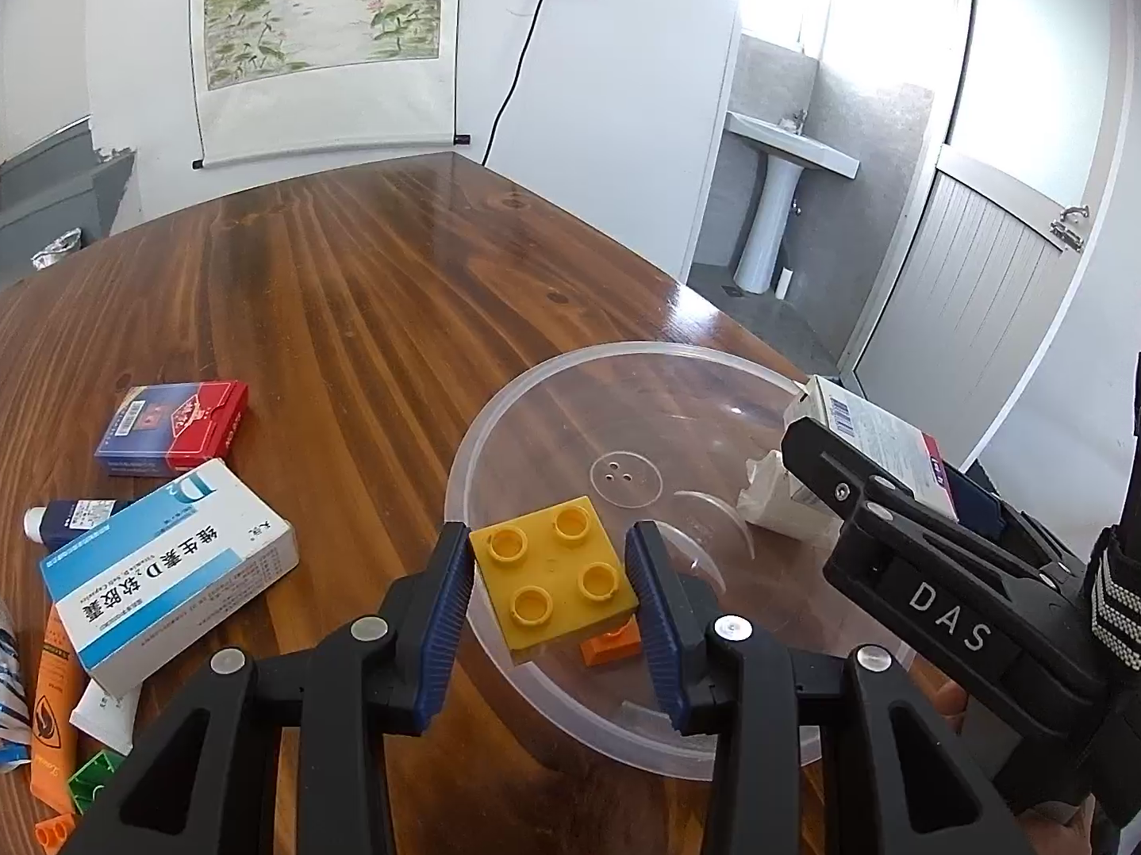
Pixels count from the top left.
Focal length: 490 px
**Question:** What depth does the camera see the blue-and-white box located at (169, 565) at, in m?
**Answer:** approximately 0.139 metres

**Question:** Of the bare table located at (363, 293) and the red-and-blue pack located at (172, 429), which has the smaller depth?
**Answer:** the red-and-blue pack

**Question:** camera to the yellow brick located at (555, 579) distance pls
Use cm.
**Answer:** approximately 10.3 centimetres

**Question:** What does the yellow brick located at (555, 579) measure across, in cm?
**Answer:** approximately 3.0 centimetres

